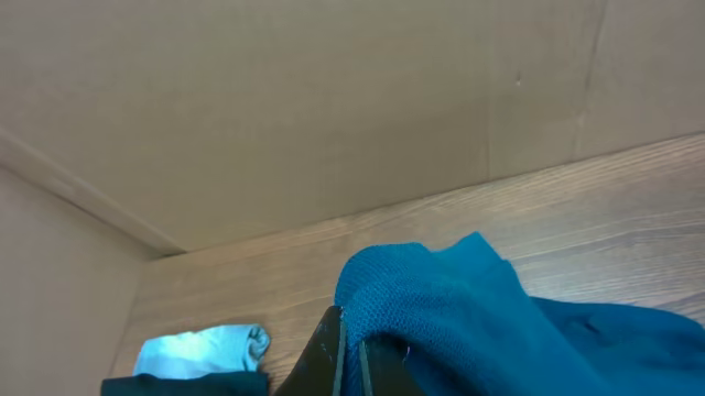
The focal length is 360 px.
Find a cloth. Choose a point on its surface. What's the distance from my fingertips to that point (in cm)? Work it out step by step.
Where the fingertips would meet: at (350, 325), depth ≈ 9.5 cm
Cloth: at (190, 355), depth ≈ 62.6 cm
Ahead = object depth - fingertip depth = 62.6 - 9.5 = 53.1 cm
Right of the fingertips ≈ -28.7 cm
Down from the fingertips ≈ 24.3 cm
Total distance = sqrt(ahead^2 + right^2 + down^2) = sqrt(53.1^2 + (-28.7)^2 + 24.3^2) = 65.1 cm
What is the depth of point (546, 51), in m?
0.473
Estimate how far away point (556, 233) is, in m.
0.579
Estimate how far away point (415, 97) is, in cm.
51.2
